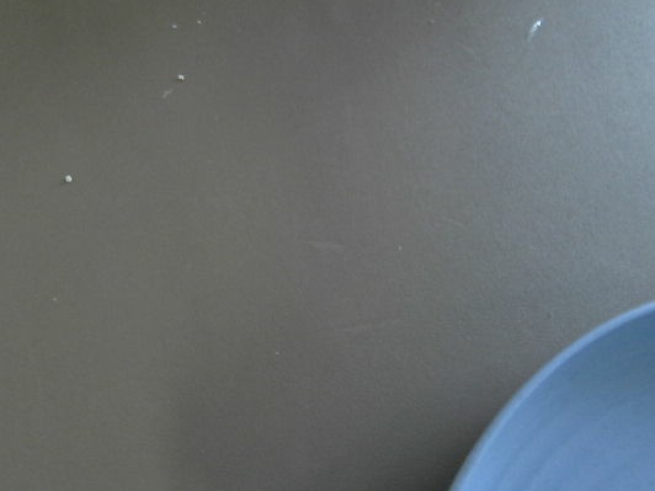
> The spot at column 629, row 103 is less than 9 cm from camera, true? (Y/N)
N
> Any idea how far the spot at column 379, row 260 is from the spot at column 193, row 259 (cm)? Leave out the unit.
5.9
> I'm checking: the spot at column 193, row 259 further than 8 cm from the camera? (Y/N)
Y
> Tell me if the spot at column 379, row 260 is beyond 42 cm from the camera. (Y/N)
N
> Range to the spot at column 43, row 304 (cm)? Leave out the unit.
16.6
